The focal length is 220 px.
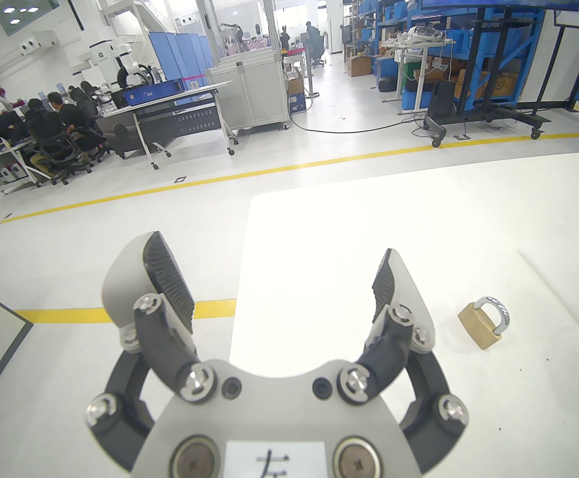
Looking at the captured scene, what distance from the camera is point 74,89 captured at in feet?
10.515

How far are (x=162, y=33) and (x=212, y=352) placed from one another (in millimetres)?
7144

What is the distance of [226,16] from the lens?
2505 millimetres

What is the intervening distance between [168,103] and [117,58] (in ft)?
4.678

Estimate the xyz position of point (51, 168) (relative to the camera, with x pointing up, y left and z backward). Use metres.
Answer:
(1.208, 3.954, -3.436)

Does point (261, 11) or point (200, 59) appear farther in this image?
point (200, 59)

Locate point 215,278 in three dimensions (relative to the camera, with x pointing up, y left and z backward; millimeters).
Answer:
(-243, 403, -1323)

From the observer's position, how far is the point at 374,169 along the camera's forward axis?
1.879m

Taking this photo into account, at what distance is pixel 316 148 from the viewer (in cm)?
238.3

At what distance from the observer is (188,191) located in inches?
85.67

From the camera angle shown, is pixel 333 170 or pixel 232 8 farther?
pixel 232 8

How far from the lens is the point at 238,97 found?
9.304 feet

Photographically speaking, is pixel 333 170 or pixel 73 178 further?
pixel 73 178

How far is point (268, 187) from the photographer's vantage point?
1.978 m

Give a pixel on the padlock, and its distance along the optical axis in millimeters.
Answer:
(484, 323), 223 millimeters

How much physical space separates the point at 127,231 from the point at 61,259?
0.620 meters

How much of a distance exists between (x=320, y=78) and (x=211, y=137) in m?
3.667

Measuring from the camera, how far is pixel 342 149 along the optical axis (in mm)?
2273
